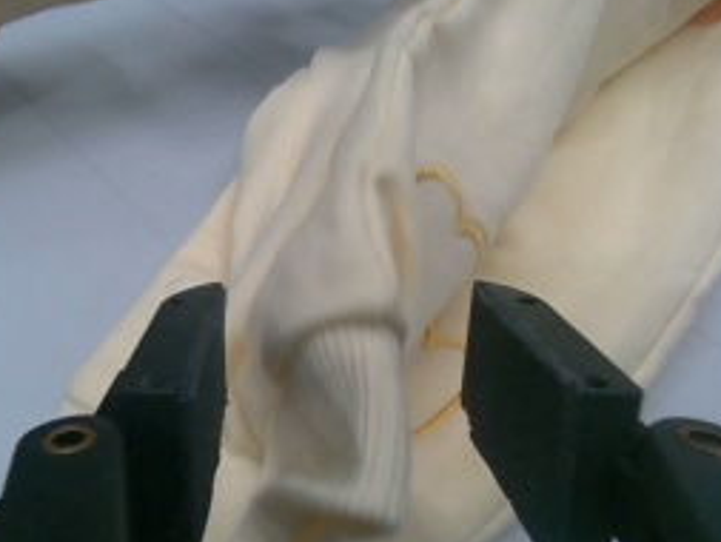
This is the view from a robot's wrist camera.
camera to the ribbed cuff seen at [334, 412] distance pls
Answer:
about 0.097 m
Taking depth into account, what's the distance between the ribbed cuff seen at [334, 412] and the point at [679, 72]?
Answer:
about 0.205 m
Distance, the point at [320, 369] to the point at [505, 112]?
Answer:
about 0.109 m
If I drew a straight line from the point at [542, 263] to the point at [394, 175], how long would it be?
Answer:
about 0.088 m
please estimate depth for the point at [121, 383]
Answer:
about 0.070 m
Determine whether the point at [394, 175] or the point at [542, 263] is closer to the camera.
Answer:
the point at [394, 175]
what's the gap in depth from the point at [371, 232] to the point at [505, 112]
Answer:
about 0.065 m
